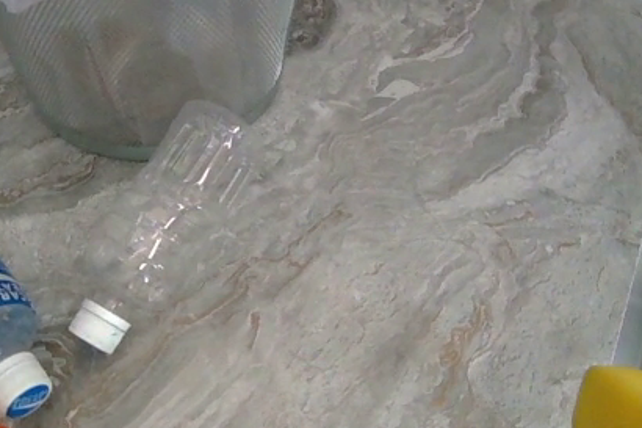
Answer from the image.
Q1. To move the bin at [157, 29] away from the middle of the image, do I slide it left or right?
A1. left

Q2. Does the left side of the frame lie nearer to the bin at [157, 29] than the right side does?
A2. yes

